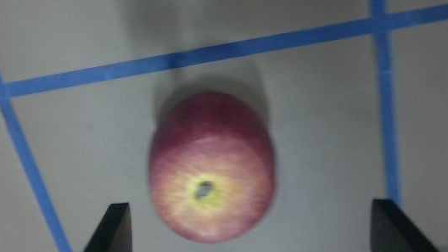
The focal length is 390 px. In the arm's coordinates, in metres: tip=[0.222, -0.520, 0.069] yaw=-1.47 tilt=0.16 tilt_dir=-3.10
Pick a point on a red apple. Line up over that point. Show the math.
Red apple: pixel (212, 181)
Spot straight below the gripper: (243, 160)
Gap right in the picture ≈ -0.015 m
Gap up in the picture ≈ -0.010 m
Picture right, in the arm's axes = (cos(yaw), sin(yaw)) = (cos(-1.47), sin(-1.47)) = (0.101, -0.995)
Picture up, in the arm's axes = (-sin(yaw), cos(yaw)) = (0.995, 0.101)
Move = gap right × picture right + gap up × picture up = -0.015 × (0.101, -0.995) + (-0.010) × (0.995, 0.101) = (-0.011, 0.014) m
Goal = tip + move = (0.222, -0.520) + (-0.011, 0.014) = (0.211, -0.506) m
Distance to move = √((-0.011)² + 0.014²) = 0.018 m
Lined up before the move (within 0.02 m)? 0.018 < 0.02, so yes
